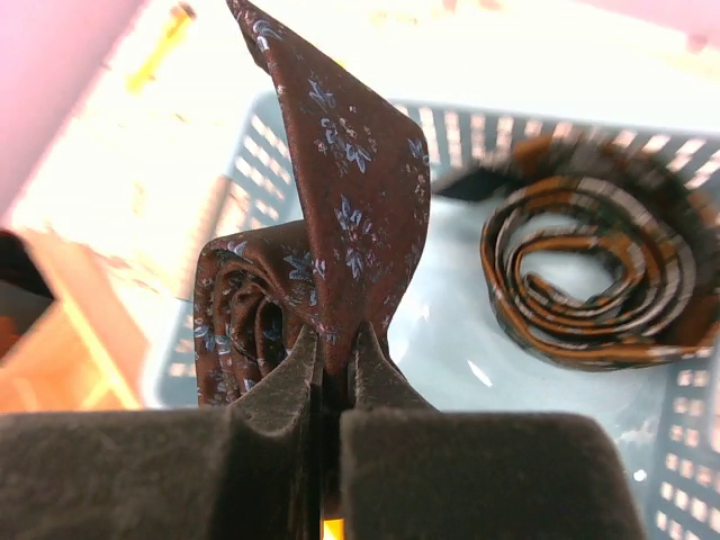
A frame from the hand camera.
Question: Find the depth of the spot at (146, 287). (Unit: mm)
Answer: 360 millimeters

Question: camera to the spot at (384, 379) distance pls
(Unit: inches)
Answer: 3.7 inches

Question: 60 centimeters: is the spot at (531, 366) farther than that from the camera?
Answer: nope

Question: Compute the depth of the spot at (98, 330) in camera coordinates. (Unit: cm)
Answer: 31.3 centimeters

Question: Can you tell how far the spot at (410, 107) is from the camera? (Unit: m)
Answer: 0.248 meters

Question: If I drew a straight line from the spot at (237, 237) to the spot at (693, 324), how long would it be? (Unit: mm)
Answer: 208 millimeters

